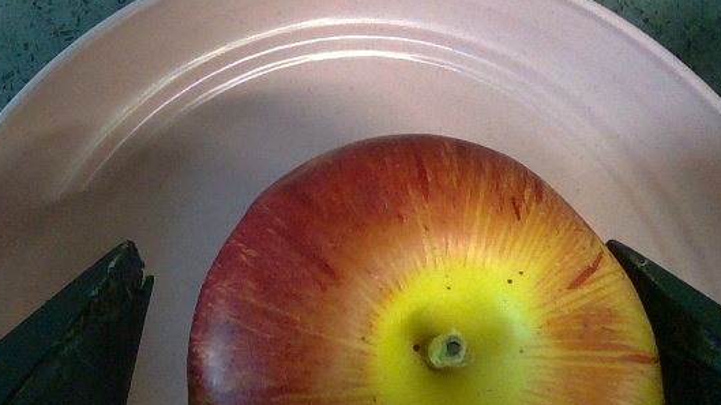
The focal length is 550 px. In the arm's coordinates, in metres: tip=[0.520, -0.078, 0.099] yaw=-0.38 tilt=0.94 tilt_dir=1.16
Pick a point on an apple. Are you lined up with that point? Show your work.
Apple: pixel (421, 304)
Going straight down, the gripper lands at: (359, 249)
Offset right in the picture ≈ 0.005 m
Offset up in the picture ≈ -0.012 m
Picture right, in the arm's axes = (cos(yaw), sin(yaw)) = (cos(-0.38), sin(-0.38)) = (0.929, -0.371)
Picture up, in the arm's axes = (-sin(yaw), cos(yaw)) = (0.371, 0.929)
Move = offset right × picture right + offset up × picture up = 0.005 × (0.929, -0.371) + (-0.012) × (0.371, 0.929) = (0.000, -0.013) m
Target = tip + move = (0.520, -0.078) + (0.000, -0.013) = (0.520, -0.091) m
Length of the move = √(0.000² + (-0.013)²) = 0.013 m
Lined up (within 0.02 m)? 0.013 < 0.02, so yes
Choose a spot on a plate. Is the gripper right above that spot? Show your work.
Plate: pixel (284, 59)
Going straight down, the gripper lands at: (359, 249)
Offset right in the picture ≈ -0.015 m
Offset up in the picture ≈ 0.056 m
Picture right, in the arm's axes = (cos(yaw), sin(yaw)) = (cos(-0.38), sin(-0.38)) = (0.929, -0.371)
Picture up, in the arm's axes = (-sin(yaw), cos(yaw)) = (0.371, 0.929)
Move = offset right × picture right + offset up × picture up = -0.015 × (0.929, -0.371) + 0.056 × (0.371, 0.929) = (0.007, 0.058) m
Target = tip + move = (0.520, -0.078) + (0.007, 0.058) = (0.527, -0.020) m
Length of the move = √(0.007² + 0.058²) = 0.058 m
Lined up (within 0.02 m)? 0.058 ≥ 0.02, so no
